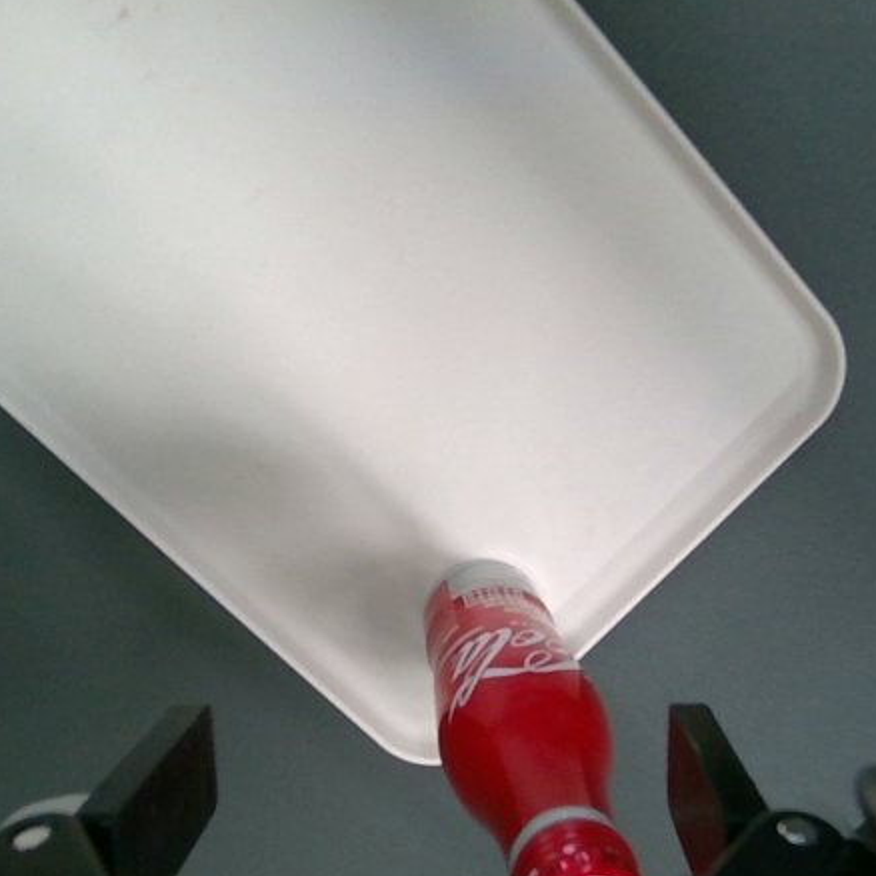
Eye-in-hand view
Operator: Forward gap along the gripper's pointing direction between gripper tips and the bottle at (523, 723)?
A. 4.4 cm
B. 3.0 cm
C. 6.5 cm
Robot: A
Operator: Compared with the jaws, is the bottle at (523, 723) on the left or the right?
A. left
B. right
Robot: B
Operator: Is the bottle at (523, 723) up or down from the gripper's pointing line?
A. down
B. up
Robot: A
